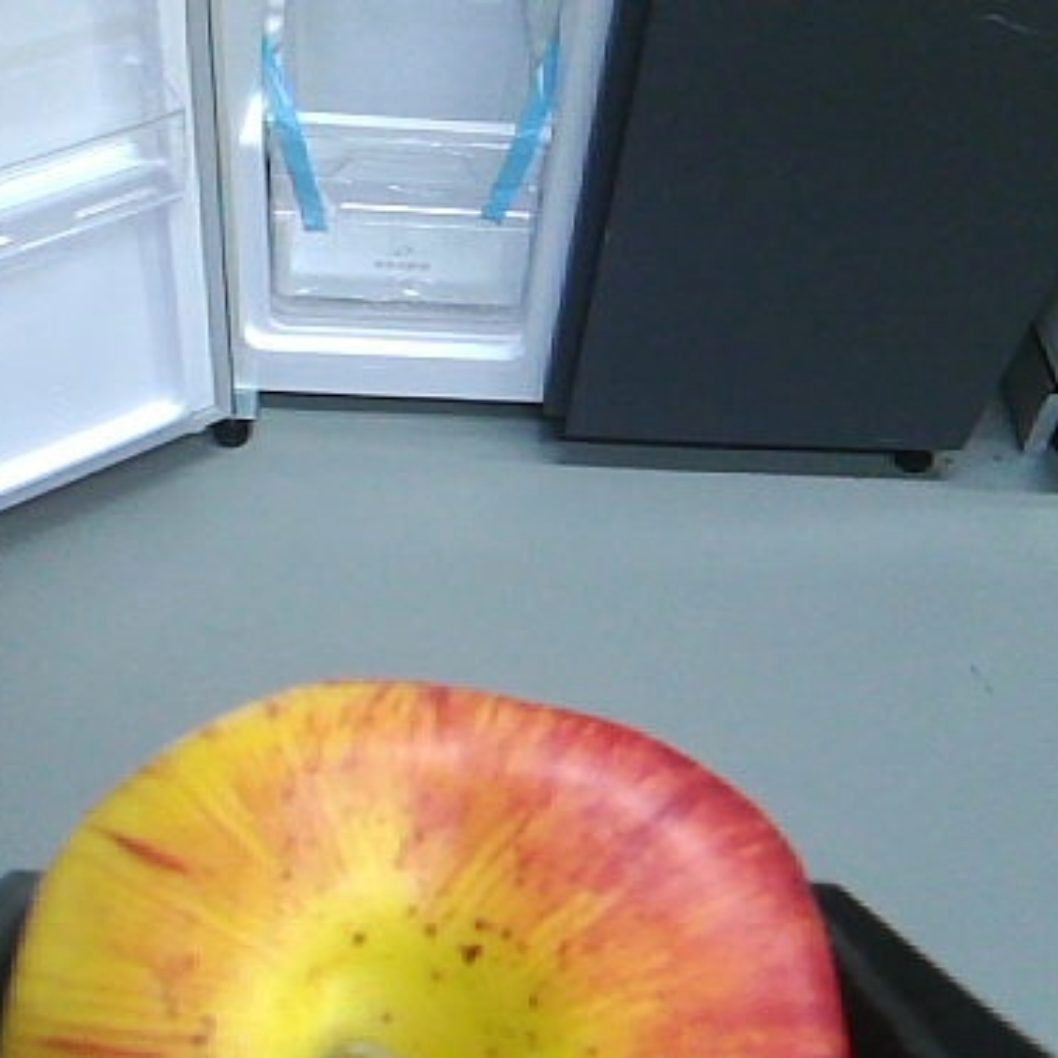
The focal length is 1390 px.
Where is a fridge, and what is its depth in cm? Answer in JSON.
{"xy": [97, 223], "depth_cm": 122.2}
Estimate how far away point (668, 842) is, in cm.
10.2
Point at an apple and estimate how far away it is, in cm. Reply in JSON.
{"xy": [420, 1028], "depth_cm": 9.7}
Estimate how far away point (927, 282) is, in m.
1.429
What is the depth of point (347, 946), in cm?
9.7
